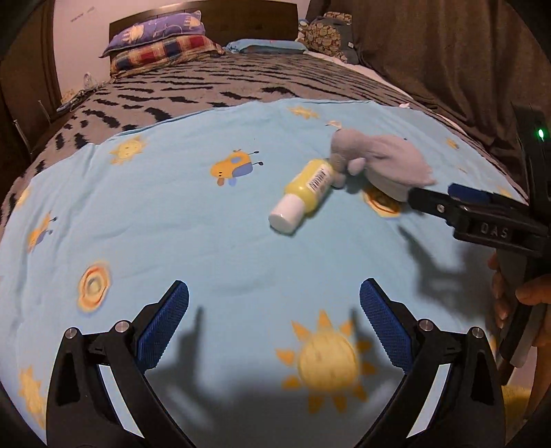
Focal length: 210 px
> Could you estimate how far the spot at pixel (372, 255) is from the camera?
About 162 mm from the camera.
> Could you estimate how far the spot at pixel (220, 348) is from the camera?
About 113 mm from the camera.
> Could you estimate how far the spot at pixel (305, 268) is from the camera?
About 154 mm from the camera.
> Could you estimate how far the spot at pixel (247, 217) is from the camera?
About 181 mm from the camera.
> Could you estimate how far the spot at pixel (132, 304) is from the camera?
About 122 mm from the camera.
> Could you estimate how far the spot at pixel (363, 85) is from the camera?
About 649 mm from the camera.
